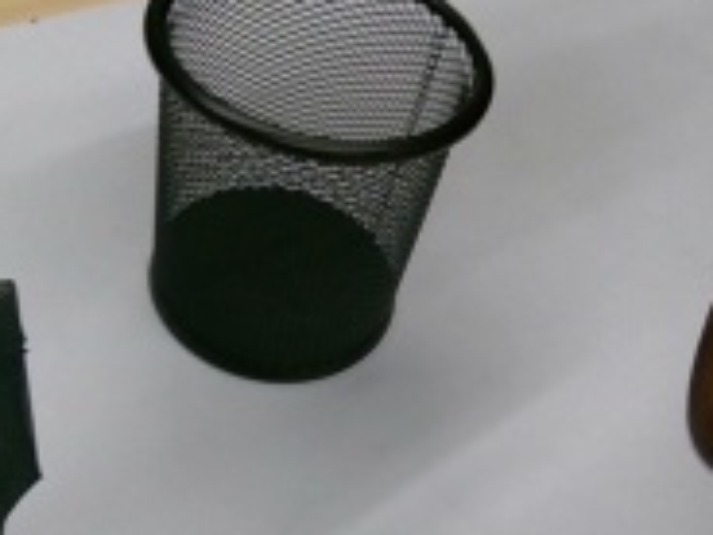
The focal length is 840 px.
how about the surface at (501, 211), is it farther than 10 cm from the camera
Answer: Yes.
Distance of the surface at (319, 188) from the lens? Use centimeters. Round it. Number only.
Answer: 21
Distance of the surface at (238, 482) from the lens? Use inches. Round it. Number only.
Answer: 9
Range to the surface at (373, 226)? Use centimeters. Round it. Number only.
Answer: 22
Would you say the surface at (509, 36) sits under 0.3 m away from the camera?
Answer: No.
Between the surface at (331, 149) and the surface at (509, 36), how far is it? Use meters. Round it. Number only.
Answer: 0.27
